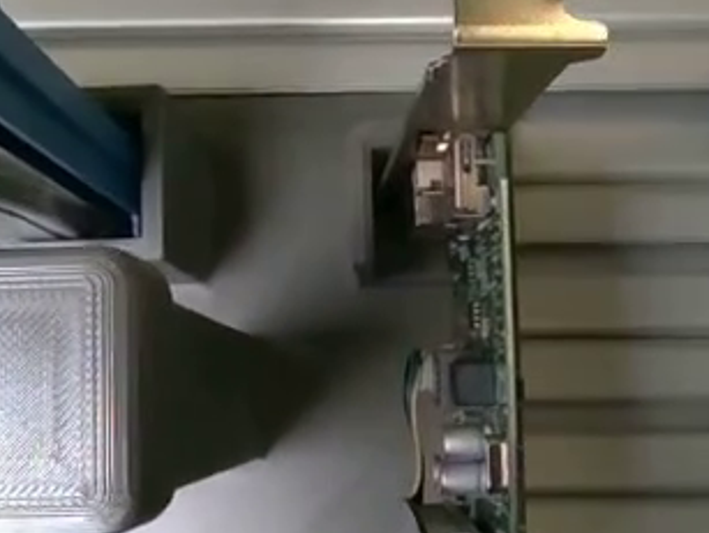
Between the spot at pixel (285, 252) and the gpu located at (476, 464), which is further from where the shot was taken?
[1] the spot at pixel (285, 252)
[2] the gpu located at (476, 464)
1
Work out how far the spot at pixel (280, 208) is from the camera's viewpoint.
[1] 24 centimeters
[2] 46 centimeters
1
Can you tell how far the spot at pixel (289, 298) is from the camera?
[1] 40 centimeters
[2] 23 centimeters
[3] 13 centimeters
[4] 68 centimeters
2
Tell me the distance from the viewpoint to the spot at pixel (227, 494).
[1] 14 centimeters
[2] 23 centimeters
[3] 36 centimeters
2
camera to the spot at pixel (135, 393) distance pls
[1] 9 centimeters
[2] 5 centimeters
1
What's the depth to the spot at pixel (204, 301)?
[1] 17 centimeters
[2] 33 centimeters
[3] 12 centimeters
[4] 23 centimeters
4
How far away from the viewer does the spot at pixel (382, 243) sit?
[1] 90 centimeters
[2] 43 centimeters
[3] 10 centimeters
[4] 20 centimeters
4
How much distance lies between the spot at pixel (135, 393) and the gpu located at (476, 464), point to point?
[1] 28 centimeters
[2] 15 centimeters
[3] 8 centimeters
3
